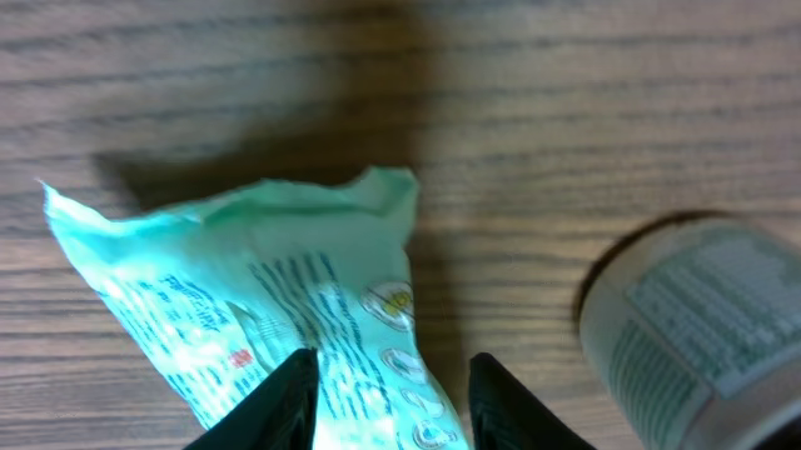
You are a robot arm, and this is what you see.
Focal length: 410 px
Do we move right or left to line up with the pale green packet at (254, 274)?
left
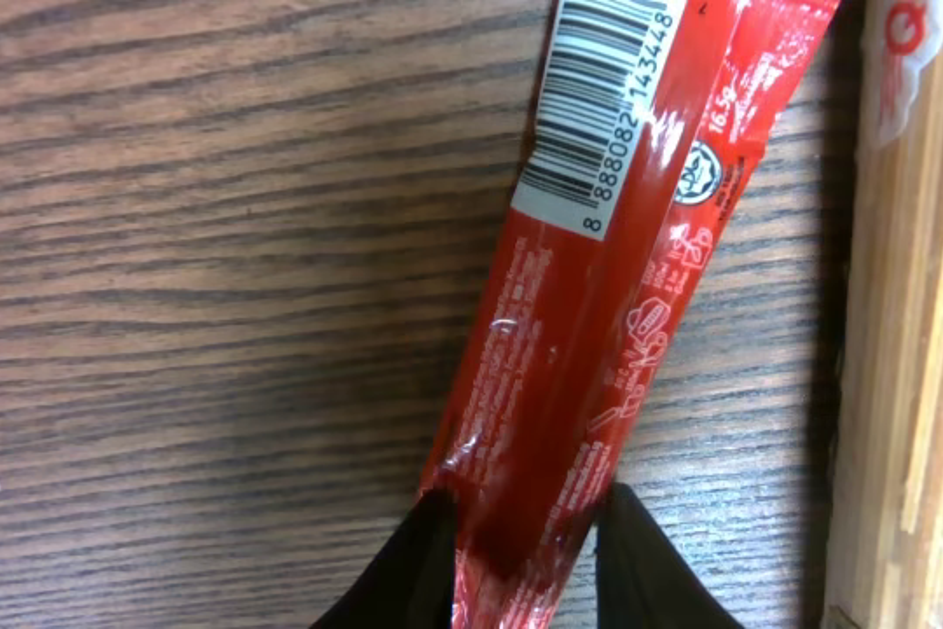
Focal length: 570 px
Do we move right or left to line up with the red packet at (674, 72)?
right
